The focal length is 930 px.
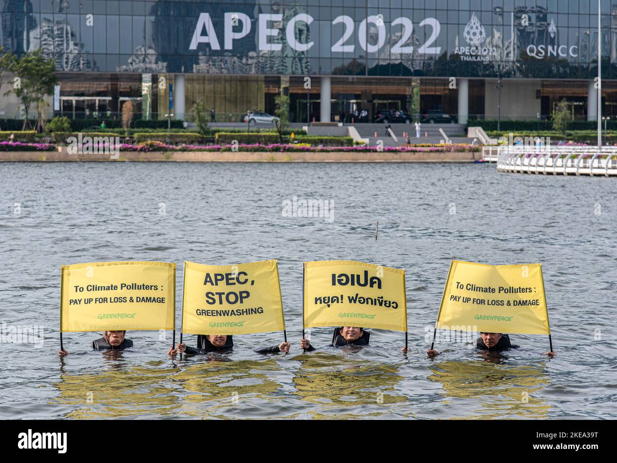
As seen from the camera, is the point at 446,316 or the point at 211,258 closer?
the point at 446,316

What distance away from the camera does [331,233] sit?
94.8ft

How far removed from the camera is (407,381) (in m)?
11.6

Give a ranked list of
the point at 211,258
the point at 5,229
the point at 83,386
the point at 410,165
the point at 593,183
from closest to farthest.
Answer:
the point at 83,386 < the point at 211,258 < the point at 5,229 < the point at 593,183 < the point at 410,165

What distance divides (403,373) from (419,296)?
573cm

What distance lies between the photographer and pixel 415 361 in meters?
12.6

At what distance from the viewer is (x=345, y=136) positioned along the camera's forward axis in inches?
3091

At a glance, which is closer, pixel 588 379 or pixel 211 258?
pixel 588 379

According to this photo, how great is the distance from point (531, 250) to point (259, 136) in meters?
49.9

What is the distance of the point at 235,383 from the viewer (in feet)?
37.4

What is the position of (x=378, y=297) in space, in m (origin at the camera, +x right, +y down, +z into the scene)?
(0.87, 0.82, 11.63)

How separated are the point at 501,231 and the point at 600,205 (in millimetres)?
9871

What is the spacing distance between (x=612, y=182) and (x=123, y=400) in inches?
1709

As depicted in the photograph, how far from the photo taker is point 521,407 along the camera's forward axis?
10392 millimetres

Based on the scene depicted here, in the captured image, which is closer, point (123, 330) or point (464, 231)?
point (123, 330)

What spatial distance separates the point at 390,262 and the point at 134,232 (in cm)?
952

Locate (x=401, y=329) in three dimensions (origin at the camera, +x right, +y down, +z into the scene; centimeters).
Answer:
(116, 122, 1163)

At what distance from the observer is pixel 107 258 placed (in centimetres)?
2303

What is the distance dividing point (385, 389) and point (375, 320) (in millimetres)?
889

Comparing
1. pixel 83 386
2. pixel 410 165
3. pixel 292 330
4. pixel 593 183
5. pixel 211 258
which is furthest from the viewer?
pixel 410 165

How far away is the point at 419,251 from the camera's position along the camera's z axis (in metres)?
24.6

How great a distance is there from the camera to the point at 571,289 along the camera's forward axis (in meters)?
18.3

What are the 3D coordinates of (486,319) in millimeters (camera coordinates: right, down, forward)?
(2234, 1100, 11704)
